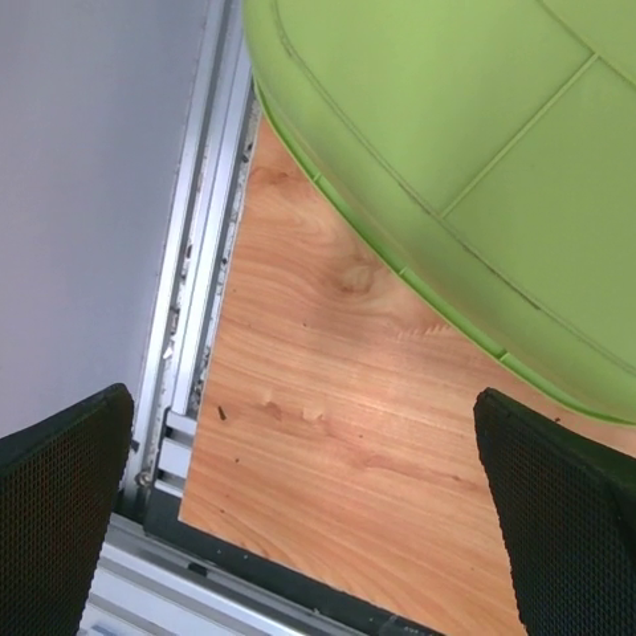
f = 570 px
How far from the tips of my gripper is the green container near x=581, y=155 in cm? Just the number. 11.1
